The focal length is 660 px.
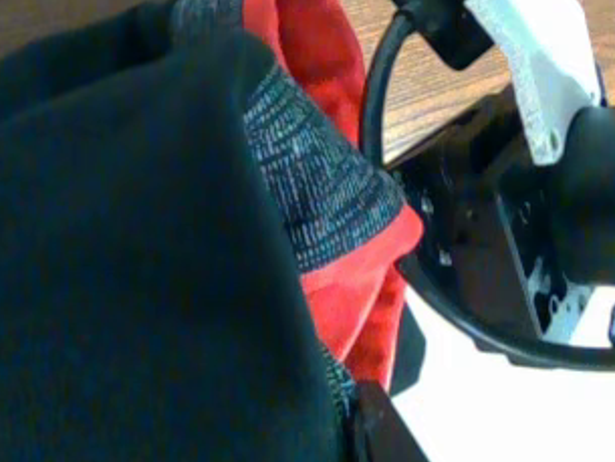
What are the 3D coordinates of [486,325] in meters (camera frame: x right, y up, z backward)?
(0.052, -0.027, -0.190)

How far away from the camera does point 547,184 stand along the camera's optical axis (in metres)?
0.19

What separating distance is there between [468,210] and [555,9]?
0.07 m

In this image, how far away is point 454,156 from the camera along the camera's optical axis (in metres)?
0.19

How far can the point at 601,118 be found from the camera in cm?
18.5

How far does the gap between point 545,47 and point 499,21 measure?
17 mm

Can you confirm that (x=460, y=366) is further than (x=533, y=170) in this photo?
Yes

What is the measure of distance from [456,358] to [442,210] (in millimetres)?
167

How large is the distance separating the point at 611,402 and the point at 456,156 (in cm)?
32.9

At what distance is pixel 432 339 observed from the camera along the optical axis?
328mm

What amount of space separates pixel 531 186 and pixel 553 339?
4.5cm

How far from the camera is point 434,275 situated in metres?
0.20

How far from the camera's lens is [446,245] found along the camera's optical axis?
0.642 ft

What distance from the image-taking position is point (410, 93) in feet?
1.04

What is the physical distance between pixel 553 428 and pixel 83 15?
346 millimetres

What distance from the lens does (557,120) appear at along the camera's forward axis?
18.6 centimetres

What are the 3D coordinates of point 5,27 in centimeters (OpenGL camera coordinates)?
(-9.4, 6.4, -20.2)

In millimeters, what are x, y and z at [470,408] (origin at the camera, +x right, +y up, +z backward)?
(86, -93, -348)

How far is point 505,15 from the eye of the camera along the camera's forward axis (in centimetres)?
17.6
